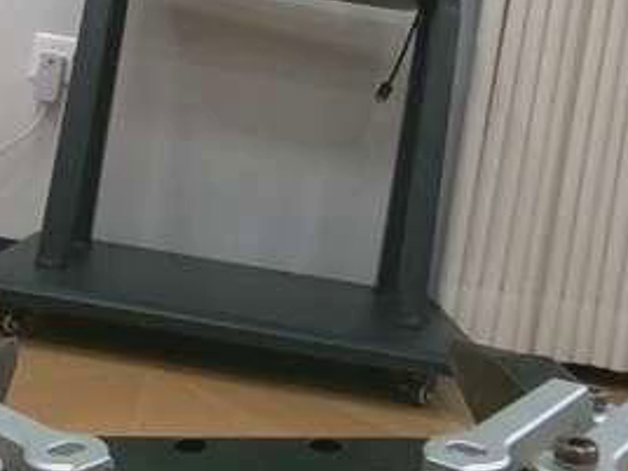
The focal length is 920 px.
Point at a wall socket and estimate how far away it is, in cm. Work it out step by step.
Position in the image: (52, 52)
Opposite edges: (40, 102), (57, 36)
Apparent size = √((57 - 40)² + (102 - 36)²) = 68 px
True size ≈ 12.4 cm
Distance from the camera = focal length × true size / apparent size = 920 × 12.4 / 68 = 167.8 cm
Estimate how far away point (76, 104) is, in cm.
135.9
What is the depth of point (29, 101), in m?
1.658
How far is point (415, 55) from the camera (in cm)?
150.0
